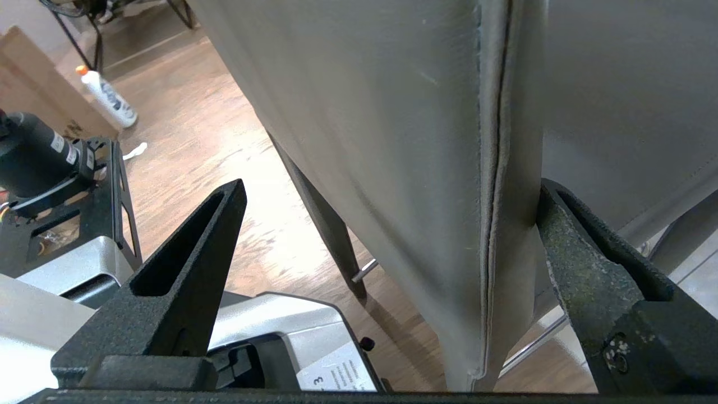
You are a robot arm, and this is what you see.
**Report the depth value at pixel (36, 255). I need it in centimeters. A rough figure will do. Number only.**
41

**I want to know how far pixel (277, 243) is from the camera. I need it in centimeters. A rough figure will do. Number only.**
99

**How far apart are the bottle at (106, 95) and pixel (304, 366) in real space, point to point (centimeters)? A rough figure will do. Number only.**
154

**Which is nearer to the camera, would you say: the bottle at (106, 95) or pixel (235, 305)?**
pixel (235, 305)

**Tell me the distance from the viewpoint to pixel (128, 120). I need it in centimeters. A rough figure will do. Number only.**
163

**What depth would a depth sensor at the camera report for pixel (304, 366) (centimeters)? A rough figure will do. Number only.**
59

